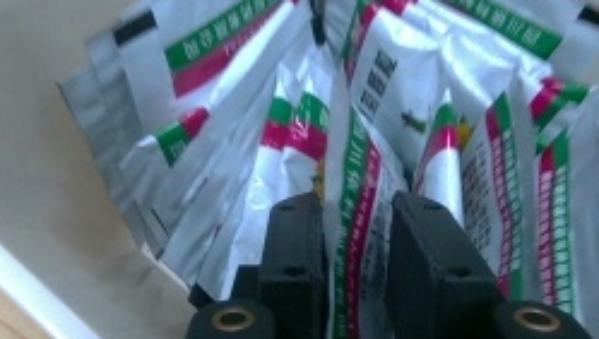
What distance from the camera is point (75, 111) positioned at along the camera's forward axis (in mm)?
114

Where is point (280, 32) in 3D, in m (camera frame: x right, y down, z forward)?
(-0.005, -0.035, 0.138)

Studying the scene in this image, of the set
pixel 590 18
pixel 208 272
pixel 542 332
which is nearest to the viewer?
pixel 542 332

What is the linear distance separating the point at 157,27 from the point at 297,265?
63 millimetres

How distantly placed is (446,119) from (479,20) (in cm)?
4.6

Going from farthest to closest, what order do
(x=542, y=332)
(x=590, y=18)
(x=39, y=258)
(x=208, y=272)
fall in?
(x=590, y=18), (x=39, y=258), (x=208, y=272), (x=542, y=332)

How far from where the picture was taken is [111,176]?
0.120 metres

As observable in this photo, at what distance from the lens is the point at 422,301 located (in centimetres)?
7.8

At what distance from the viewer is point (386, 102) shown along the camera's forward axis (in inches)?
5.36

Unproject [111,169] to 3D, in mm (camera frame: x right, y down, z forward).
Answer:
(-43, 0, 120)

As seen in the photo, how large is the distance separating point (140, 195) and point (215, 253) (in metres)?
0.027

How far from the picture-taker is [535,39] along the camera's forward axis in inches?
5.63

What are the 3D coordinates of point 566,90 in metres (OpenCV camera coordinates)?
(0.064, -0.019, 0.127)

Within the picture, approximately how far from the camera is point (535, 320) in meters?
0.070

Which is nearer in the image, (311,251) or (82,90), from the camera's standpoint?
(311,251)

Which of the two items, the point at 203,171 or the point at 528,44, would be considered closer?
the point at 203,171

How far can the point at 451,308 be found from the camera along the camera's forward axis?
0.074 meters

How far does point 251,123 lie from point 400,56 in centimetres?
3.9

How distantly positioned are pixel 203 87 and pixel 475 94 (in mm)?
62

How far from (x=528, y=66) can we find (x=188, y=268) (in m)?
0.101

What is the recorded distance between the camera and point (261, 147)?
0.111 meters

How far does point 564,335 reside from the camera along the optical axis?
65 millimetres

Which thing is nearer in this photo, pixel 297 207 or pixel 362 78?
pixel 297 207
